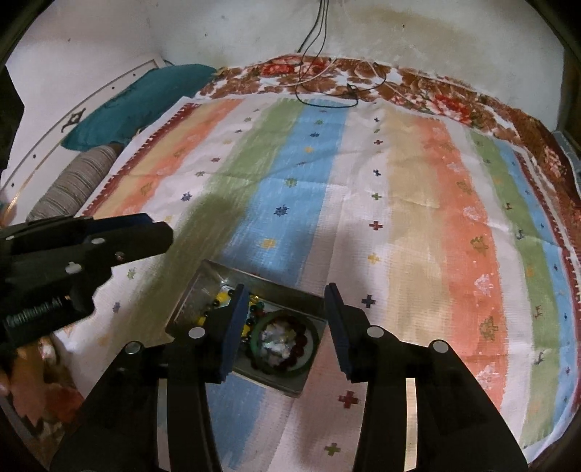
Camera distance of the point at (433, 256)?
Roughly 264 mm.

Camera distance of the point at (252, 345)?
Roughly 206 mm.

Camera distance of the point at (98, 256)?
Roughly 67 mm.

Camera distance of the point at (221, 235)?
Roughly 320 mm.

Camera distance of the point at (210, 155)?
Roughly 448 mm.

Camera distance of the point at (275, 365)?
Roughly 202 mm.

